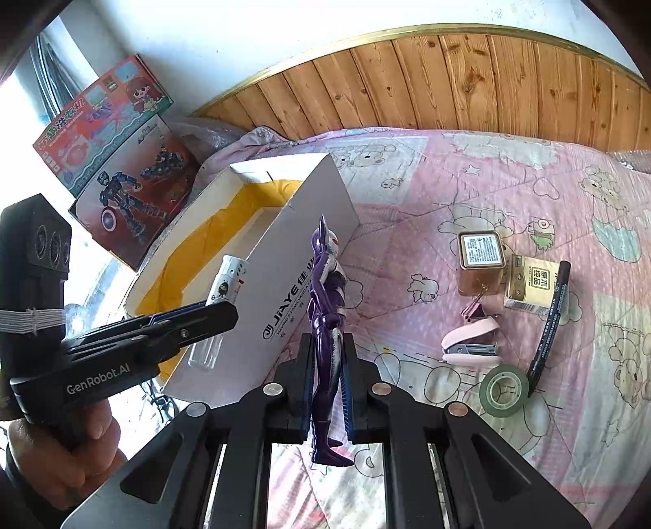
(1) The tape roll is how far from the camera? Reply in plain English.
Solution: The range from the camera to the tape roll is 0.167 m.
(2) Give a pixel on the pink stapler, and its distance along the optical axis in m.
Solution: [472, 344], 0.194 m
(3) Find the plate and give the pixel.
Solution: I can't find the plate in this picture.
(4) From the camera's point of view, is the spot at pixel [520, 164] or the spot at pixel [130, 244] farther away? Reply in plain English.
Solution: When the spot at pixel [130, 244] and the spot at pixel [520, 164] are compared by camera distance, the farther is the spot at pixel [130, 244].
(5) At which pixel can you see a yellow carton, and how far away, in m?
Solution: [529, 286], 0.185 m
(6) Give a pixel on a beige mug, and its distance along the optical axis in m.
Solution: I can't spot any beige mug.
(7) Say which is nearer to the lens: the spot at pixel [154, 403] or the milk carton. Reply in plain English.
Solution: I don't see any milk carton in this image.
(8) Which sits further from the lens, the spot at pixel [189, 224] or the spot at pixel [370, 134]? Reply in plain English.
Solution: Ranking the spot at pixel [370, 134] and the spot at pixel [189, 224] by depth, the farther comes out as the spot at pixel [370, 134].
